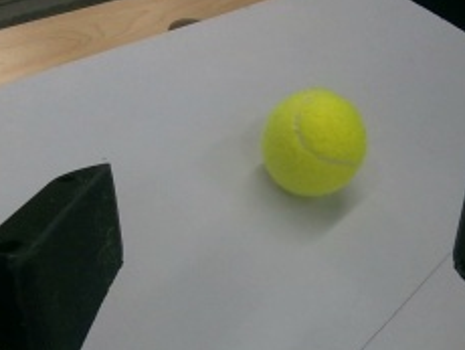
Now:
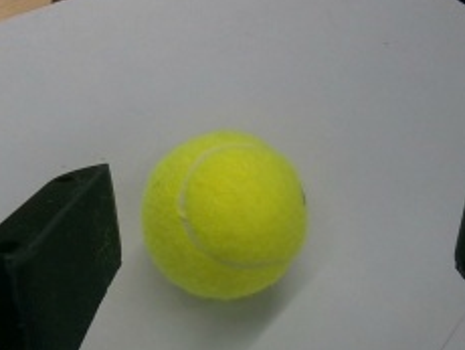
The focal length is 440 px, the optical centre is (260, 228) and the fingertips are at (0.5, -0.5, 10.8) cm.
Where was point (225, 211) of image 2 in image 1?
[321, 125]
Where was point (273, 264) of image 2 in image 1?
[348, 164]
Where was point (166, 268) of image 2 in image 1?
[280, 166]
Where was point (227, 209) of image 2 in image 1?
[323, 124]
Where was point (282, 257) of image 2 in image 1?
[353, 161]
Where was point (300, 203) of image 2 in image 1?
[363, 131]
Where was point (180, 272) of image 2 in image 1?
[288, 169]
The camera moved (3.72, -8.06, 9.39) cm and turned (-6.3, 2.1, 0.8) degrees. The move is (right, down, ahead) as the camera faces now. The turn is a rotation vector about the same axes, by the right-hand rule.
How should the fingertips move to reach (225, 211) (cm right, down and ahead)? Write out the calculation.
In image 1: (321, 125)
Lens distortion: small
Corrected for the turn = (321, 125) rotated by (6.3, -2.1, -0.8) degrees = (305, 72)
Shift in y = 72 − 211 = -139 px
Pixels from centre = 72 − 228 = -156 px
Depth = (focal length × move down − pixels from centre × move ahead) ÷ shift = (440 × (-8.06) − (-156) × 9.39) ÷ (-139) = (-3546.4 − (-1464.84)) ÷ (-139) = -2081.56 ÷ (-139) = 15.0 cm
Right of the camera = (x − centre x) × depth ÷ focal length = (225 − 260) × 15.0 ÷ 440 = -1.2 cm
Down from the camera = (y − centre y) × depth ÷ focal length = (211 − 228) × 15.0 ÷ 440 = -0.6 cm
From the fingertips = (right, down, depth) − fingertips = (-1.2, -0.6, 15.0) − (0.5, -0.5, 10.8) = (-1.7, -0.1, 4.2) cm
Between the fingers? no
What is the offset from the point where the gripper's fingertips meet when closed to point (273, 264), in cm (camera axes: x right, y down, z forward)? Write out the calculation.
In image 1: (348, 164)
Lens distortion: small
Corrected for the turn = (348, 164) rotated by (6.3, -2.1, -0.8) degrees = (332, 113)
Shift in y = 113 − 264 = -151 px
Pixels from centre = 113 − 228 = -115 px
Depth = (focal length × move down − pixels from centre × move ahead) ÷ shift = (440 × (-8.06) − (-115) × 9.39) ÷ (-151) = (-3546.4 − (-1079.85)) ÷ (-151) = -2466.55 ÷ (-151) = 16.3 cm
Right of the camera = (x − centre x) × depth ÷ focal length = (273 − 260) × 16.3 ÷ 440 = 0.5 cm
Down from the camera = (y − centre y) × depth ÷ focal length = (264 − 228) × 16.3 ÷ 440 = 1.3 cm
From the fingertips = (right, down, depth) − fingertips = (0.5, 1.3, 16.3) − (0.5, -0.5, 10.8) = (0.0, 1.8, 5.5) cm
Between the fingers? no
